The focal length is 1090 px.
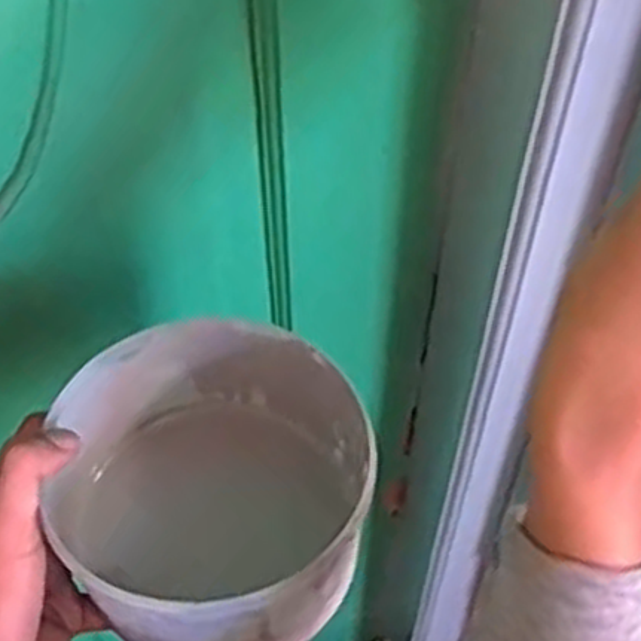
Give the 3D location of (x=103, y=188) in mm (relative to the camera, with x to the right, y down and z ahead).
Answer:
(-105, -64, 526)

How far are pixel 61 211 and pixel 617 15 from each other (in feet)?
0.882

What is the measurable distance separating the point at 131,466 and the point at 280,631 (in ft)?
0.394

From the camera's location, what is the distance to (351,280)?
622mm

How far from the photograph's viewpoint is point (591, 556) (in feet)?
1.044

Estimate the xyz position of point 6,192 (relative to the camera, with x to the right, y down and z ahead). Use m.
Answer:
(-0.148, -0.060, 0.510)

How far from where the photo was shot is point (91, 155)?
0.507m

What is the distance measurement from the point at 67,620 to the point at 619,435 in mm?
292

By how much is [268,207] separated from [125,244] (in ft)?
0.252

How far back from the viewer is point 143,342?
485mm

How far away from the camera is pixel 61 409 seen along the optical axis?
467 millimetres

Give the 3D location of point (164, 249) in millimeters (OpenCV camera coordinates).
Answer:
(-83, -37, 577)

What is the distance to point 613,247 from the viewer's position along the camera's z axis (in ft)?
0.991

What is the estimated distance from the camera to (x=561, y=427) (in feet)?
1.042

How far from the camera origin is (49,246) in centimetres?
54.9

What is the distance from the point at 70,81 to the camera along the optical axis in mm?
470
